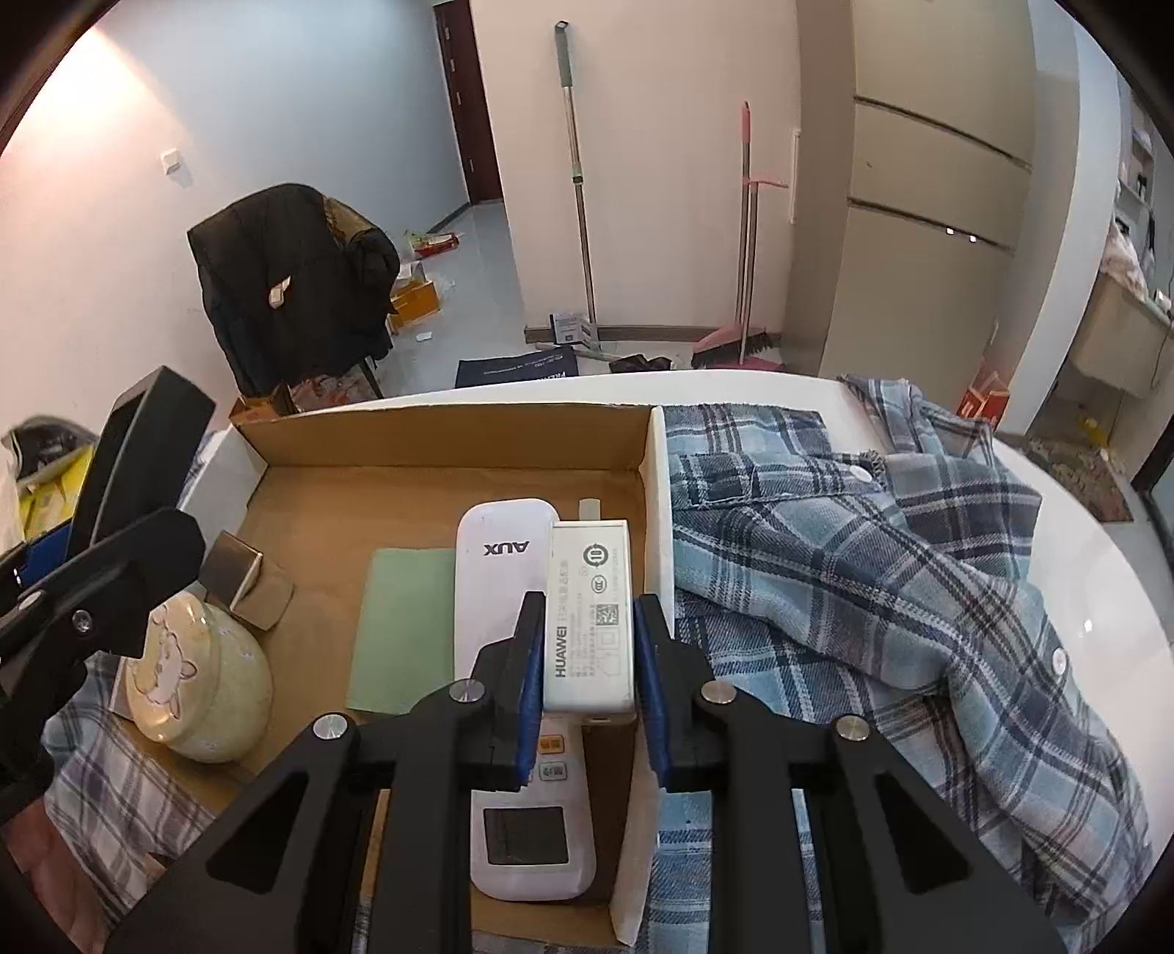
Which side is the white huawei adapter on compared to the blue plaid shirt at (881, 588) in the image, right or left?
Answer:
left
To reach the white aux remote, does the blue plaid shirt at (881, 588) need to go left or right, judging by the image?
Answer:
left
If the robot picked up the small brown block at (235, 573), which horizontal direction would it need to carry it to reach the white aux remote?
Answer:
right
Is the small brown block at (235, 573) a place that the white huawei adapter reaches by moving closer to the camera or farther from the camera?
Answer:
farther
Would a finger opening of 40mm be too small for the white huawei adapter?
Answer:
no
Tell me whether the white huawei adapter has to head closer to the camera or farther from the camera to reach the white aux remote.
Answer:
farther
